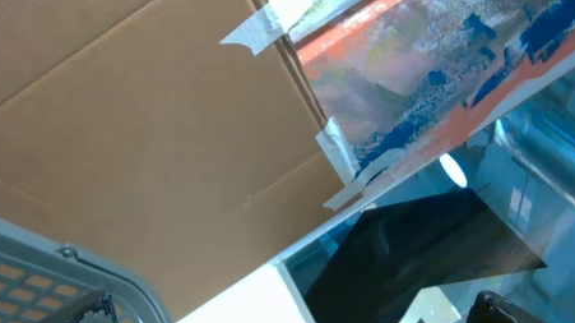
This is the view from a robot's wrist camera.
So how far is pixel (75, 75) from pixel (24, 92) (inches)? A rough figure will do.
Around 2in, point to point.

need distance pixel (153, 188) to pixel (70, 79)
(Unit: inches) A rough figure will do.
Around 8in.

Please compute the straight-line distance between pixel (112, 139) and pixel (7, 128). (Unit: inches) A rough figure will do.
My estimate is 4in.

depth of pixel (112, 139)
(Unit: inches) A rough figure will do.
Maybe 20in.

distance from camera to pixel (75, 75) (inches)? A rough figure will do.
18in from the camera.

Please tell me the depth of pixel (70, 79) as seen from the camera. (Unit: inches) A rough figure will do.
I'd say 18in.

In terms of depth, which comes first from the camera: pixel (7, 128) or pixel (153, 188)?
Pretty sure it's pixel (7, 128).

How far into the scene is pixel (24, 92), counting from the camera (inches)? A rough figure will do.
17in, roughly.

